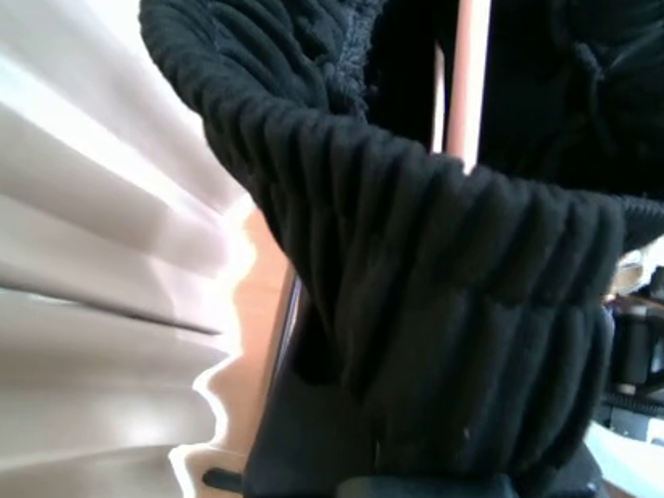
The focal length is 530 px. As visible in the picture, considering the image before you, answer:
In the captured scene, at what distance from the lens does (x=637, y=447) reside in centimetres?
92.4

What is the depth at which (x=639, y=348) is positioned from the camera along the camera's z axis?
978 millimetres

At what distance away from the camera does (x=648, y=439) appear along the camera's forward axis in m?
0.930

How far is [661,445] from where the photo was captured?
36.07 inches

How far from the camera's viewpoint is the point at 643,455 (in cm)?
91.5
